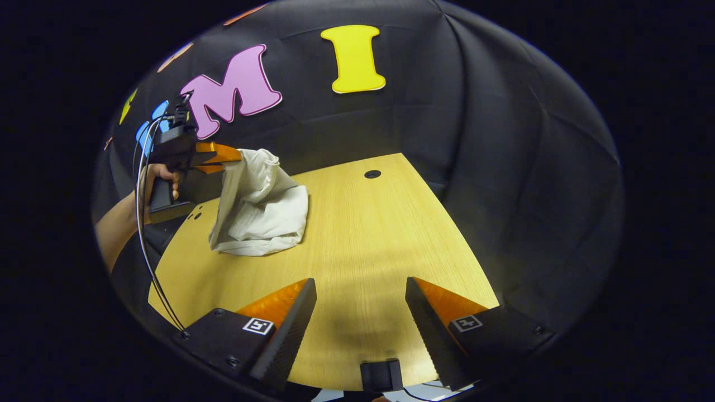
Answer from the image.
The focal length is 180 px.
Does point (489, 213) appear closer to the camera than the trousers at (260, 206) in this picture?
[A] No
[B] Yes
A
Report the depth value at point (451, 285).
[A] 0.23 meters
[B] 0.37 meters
A
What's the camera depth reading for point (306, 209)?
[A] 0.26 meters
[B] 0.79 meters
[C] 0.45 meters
C
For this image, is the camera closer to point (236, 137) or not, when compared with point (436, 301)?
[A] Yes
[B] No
B
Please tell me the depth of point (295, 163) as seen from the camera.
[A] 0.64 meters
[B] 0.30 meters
A
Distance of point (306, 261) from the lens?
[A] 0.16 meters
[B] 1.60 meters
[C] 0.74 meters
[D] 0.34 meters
D
